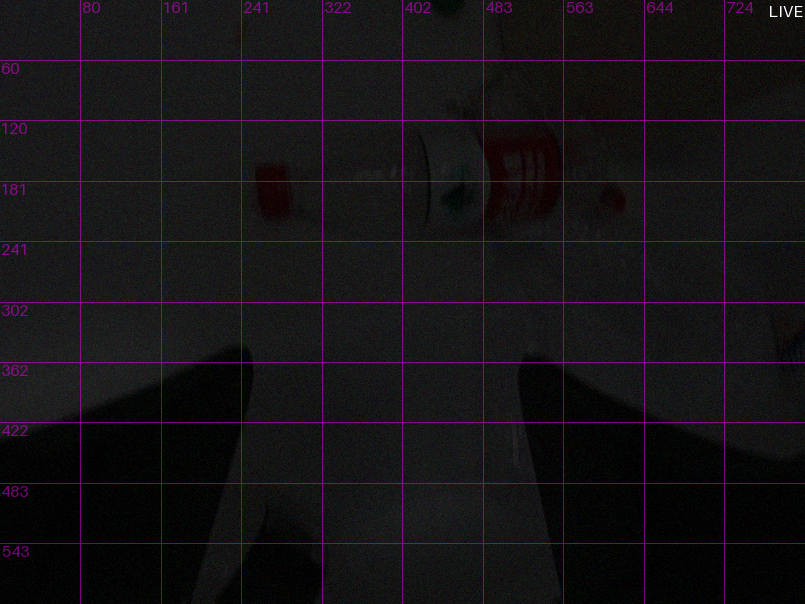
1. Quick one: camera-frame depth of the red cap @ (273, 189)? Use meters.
0.293 meters
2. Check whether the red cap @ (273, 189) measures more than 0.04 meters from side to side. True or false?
False
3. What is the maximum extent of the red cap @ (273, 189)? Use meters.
0.033 meters
